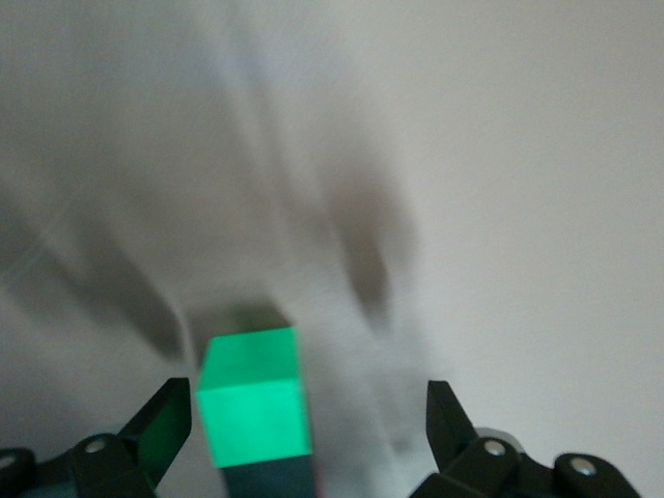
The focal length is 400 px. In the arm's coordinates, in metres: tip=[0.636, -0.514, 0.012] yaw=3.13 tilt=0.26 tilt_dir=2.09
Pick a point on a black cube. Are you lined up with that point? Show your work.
Black cube: pixel (271, 479)
Spot straight below the gripper: (307, 384)
Gap right in the image ≈ -0.017 m
Gap up in the image ≈ -0.013 m
Image right, in the arm's axes = (cos(yaw), sin(yaw)) = (cos(3.13), sin(3.13)) = (-1.000, 0.012)
Image up, in the arm's axes = (-sin(yaw), cos(yaw)) = (-0.012, -1.000)
Move = gap right × image right + gap up × image up = -0.017 × (-1.000, 0.012) + (-0.013) × (-0.012, -1.000) = (0.017, 0.013) m
Goal = tip + move = (0.636, -0.514) + (0.017, 0.013) = (0.653, -0.501) m
Distance to move = √(0.017² + 0.013²) = 0.021 m
Lined up (within 0.02 m)? 0.021 ≥ 0.02, so no
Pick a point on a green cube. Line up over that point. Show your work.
Green cube: pixel (254, 399)
Spot straight below the gripper: (307, 384)
Gap right in the image ≈ -0.019 m
Gap up in the image ≈ 0.024 m, ignoring height (the point only appears below the landing spot because of the viewpoint)
Image right, in the arm's axes = (cos(yaw), sin(yaw)) = (cos(3.13), sin(3.13)) = (-1.000, 0.012)
Image up, in the arm's axes = (-sin(yaw), cos(yaw)) = (-0.012, -1.000)
Move = gap right × image right + gap up × image up = -0.019 × (-1.000, 0.012) + 0.024 × (-0.012, -1.000) = (0.019, -0.024) m
Goal = tip + move = (0.636, -0.514) + (0.019, -0.024) = (0.655, -0.538) m
Distance to move = √(0.019² + (-0.024)²) = 0.031 m
Lined up before the move (within 0.02 m)? 0.031 ≥ 0.02, so no
